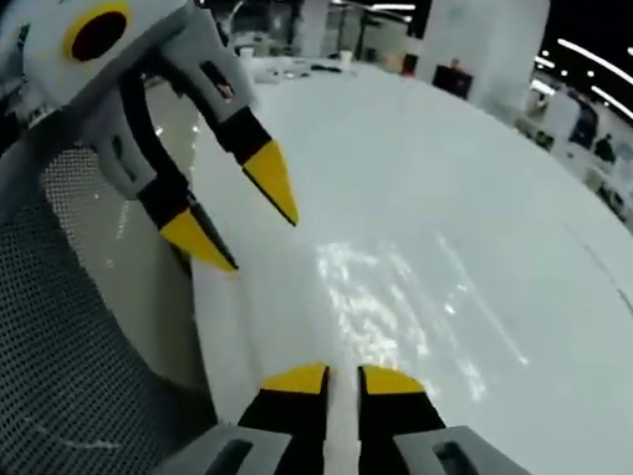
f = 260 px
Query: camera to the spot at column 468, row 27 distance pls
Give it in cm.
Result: 141.6 centimetres.
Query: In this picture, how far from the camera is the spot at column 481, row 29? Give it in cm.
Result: 135.7 centimetres.
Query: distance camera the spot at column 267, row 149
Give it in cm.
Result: 11.5 centimetres.
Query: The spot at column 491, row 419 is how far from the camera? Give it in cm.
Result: 12.3 centimetres.
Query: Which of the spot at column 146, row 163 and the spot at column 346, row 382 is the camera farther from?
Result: The spot at column 346, row 382.
